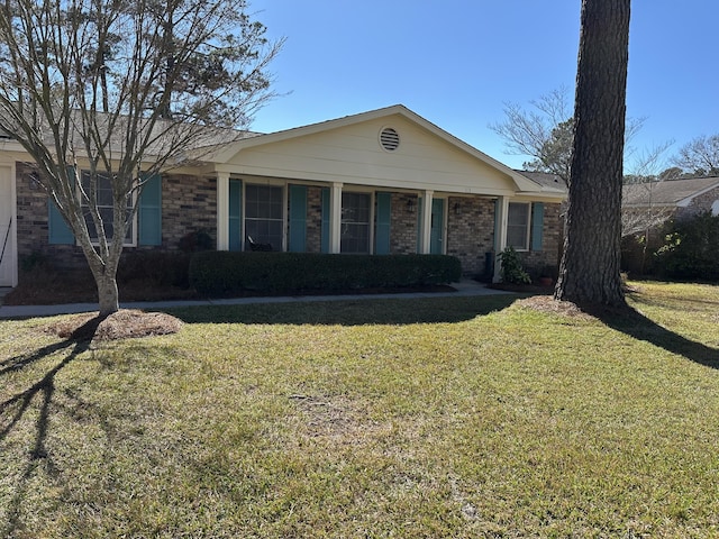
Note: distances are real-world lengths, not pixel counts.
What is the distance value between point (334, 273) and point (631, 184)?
14.9 metres

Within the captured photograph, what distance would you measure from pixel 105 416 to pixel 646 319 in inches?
306

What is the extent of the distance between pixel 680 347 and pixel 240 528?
20.5 ft

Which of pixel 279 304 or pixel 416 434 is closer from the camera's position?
pixel 416 434

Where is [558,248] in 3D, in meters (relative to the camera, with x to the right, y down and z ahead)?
(6.68, -0.70, 16.38)

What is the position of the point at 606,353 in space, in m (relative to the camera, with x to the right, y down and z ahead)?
(3.06, 1.04, 6.07)

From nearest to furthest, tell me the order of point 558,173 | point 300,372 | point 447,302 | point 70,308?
point 300,372 → point 70,308 → point 447,302 → point 558,173

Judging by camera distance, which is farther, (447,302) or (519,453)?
(447,302)

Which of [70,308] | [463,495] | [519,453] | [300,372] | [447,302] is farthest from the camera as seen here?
[447,302]

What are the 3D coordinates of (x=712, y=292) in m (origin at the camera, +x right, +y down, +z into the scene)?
(9.40, 0.61, 13.01)

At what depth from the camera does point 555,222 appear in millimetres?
15906

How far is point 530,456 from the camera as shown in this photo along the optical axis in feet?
10.8

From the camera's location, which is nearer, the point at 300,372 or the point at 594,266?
the point at 300,372

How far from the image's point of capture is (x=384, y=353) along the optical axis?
5.68 metres

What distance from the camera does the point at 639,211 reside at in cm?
1864

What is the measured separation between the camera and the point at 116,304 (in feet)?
21.6

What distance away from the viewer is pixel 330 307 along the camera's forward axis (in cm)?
879

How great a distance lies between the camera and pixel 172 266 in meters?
10.1

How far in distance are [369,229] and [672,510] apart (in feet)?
36.4

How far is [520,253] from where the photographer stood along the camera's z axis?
1532 cm

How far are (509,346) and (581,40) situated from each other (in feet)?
18.2

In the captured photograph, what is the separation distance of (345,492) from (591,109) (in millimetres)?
7619

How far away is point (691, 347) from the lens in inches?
254
